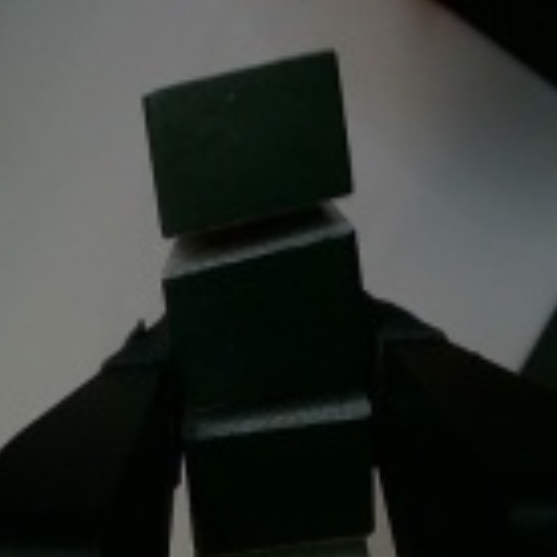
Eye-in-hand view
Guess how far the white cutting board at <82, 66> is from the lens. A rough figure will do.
33 centimetres
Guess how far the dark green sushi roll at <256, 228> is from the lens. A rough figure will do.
12 centimetres
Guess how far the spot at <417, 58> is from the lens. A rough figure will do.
27 centimetres
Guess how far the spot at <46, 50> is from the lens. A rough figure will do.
33 centimetres
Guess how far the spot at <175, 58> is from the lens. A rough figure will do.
31 centimetres
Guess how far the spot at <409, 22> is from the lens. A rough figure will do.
27 centimetres
